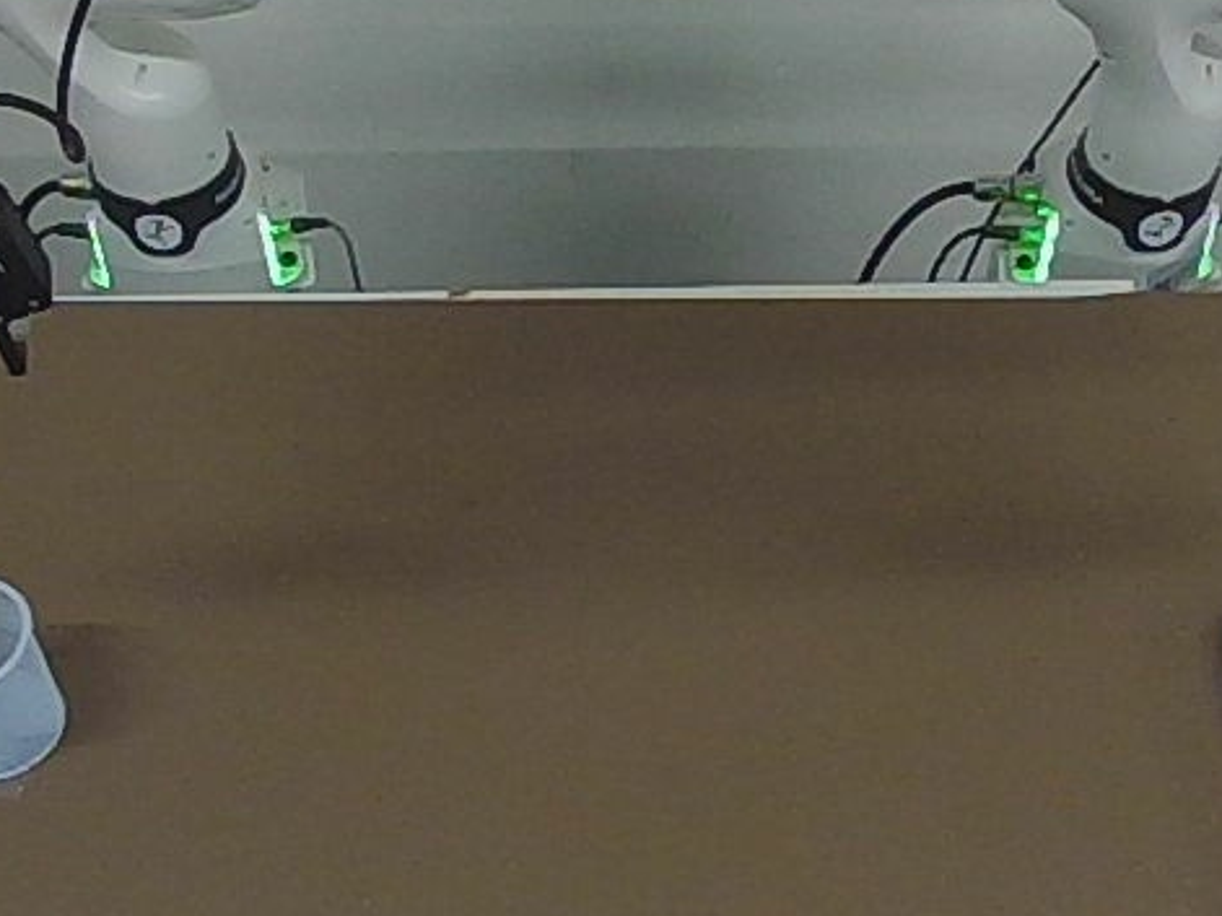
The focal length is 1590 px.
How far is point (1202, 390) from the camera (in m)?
1.191
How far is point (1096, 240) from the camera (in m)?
1.346
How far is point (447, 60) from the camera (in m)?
1.798
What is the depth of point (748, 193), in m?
1.963
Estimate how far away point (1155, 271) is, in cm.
135.9
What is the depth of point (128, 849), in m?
0.966
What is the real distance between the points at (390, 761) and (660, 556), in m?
0.236
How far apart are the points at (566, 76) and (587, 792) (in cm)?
110.5
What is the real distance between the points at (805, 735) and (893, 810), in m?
0.074
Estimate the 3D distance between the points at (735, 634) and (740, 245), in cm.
109.0
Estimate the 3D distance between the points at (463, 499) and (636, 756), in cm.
24.4
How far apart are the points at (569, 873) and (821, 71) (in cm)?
119.7
